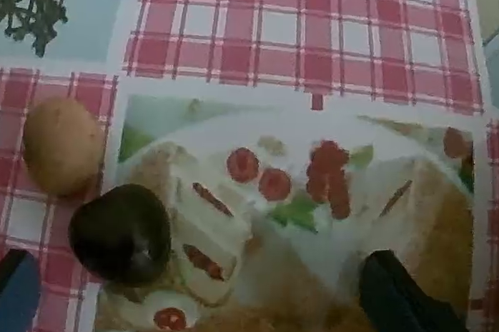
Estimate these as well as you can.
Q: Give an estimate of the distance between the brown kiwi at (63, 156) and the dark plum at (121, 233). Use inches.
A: 1.0 inches.
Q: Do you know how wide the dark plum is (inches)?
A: 1.0 inches.
